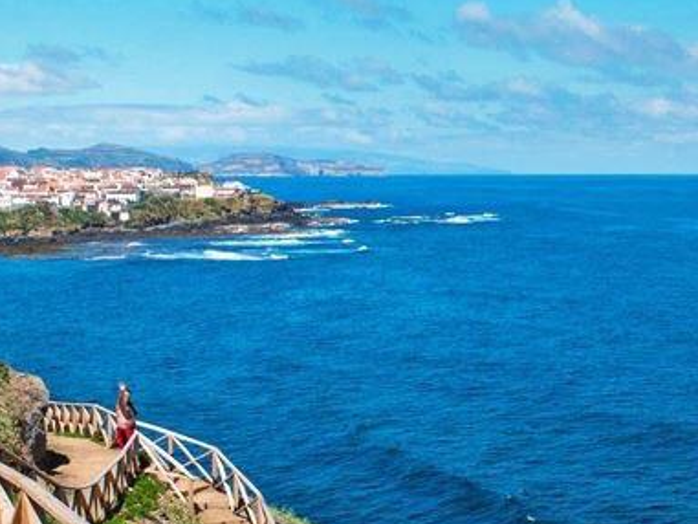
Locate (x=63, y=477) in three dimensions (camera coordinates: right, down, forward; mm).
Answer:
(-5965, 4553, 23393)

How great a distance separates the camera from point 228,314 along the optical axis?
257ft

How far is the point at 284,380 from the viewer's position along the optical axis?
57.6 m

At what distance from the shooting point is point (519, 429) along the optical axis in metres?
47.1

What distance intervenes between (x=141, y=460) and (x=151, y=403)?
26.4 metres

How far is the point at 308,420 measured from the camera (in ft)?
163

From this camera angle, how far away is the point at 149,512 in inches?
892

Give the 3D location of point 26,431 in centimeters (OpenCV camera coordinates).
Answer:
(-625, 334, 2182)

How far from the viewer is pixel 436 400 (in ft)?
173

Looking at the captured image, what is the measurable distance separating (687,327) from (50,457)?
54.8 meters

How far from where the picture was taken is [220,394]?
54.5 metres

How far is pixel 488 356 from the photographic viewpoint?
6340 cm

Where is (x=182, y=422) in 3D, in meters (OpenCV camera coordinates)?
(-7.34, 7.19, 49.20)

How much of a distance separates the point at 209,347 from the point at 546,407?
920 inches

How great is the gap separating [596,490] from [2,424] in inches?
958

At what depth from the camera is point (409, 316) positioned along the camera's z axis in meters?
77.8

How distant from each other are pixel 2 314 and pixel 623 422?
48002mm
